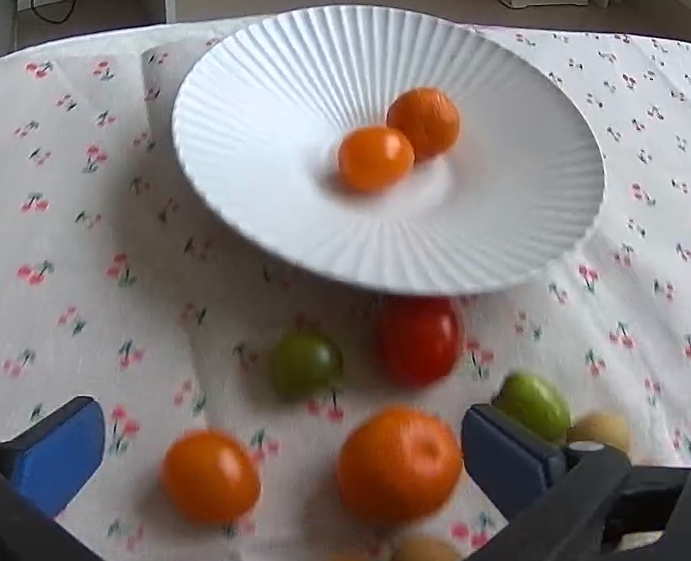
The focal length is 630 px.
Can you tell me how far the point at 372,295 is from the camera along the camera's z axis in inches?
10.96

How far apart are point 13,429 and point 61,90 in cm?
21.6

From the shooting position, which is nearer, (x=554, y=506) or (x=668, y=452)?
(x=554, y=506)

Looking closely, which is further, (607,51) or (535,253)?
(607,51)

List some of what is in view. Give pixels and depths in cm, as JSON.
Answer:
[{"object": "white plate", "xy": [303, 93], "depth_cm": 32.6}]

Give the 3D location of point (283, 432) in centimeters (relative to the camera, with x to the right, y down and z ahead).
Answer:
(-2.3, 5.8, 23.4)

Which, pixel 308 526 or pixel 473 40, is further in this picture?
pixel 473 40

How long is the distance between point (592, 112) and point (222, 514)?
343mm

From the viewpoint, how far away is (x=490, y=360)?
10.43 inches

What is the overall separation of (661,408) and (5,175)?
347 millimetres

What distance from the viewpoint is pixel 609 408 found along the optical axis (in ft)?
0.833

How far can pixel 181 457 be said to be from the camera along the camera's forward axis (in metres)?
0.198

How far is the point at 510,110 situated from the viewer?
32.9 cm

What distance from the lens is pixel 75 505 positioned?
20.2 centimetres

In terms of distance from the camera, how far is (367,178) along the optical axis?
0.964 ft

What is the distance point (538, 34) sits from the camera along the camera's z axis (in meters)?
0.439

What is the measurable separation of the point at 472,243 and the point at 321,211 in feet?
0.225

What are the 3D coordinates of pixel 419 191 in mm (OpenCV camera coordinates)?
(37, -44, 311)
